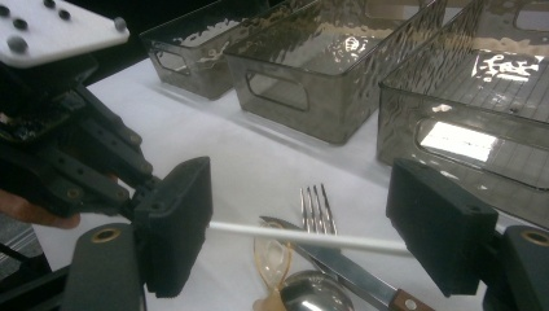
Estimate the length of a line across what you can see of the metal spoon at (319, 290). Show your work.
True size: about 3.9 cm
Edge pixels: (280, 290), (343, 290)
Size in pixels = 343 - 280 = 63 px
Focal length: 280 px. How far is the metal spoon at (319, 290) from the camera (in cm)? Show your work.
Depth = focal length * true size / size in pixels = 280 * 3.9 / 63 = 17.3 cm
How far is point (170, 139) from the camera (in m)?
0.34
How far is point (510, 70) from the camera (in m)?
0.33
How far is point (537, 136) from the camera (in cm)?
15.4
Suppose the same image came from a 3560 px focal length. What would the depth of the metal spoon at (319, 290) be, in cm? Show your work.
Depth = focal length * true size / size in pixels = 3560 * 3.9 / 63 = 220.4 cm
